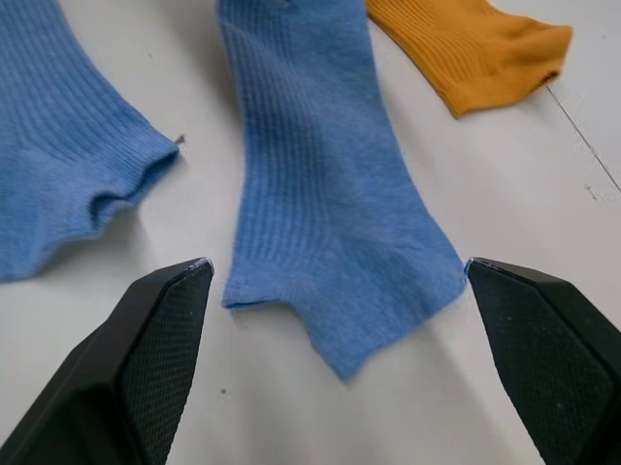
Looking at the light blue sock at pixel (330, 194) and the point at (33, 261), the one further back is the light blue sock at pixel (330, 194).
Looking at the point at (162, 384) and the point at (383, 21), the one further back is the point at (383, 21).
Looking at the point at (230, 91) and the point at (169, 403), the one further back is the point at (230, 91).
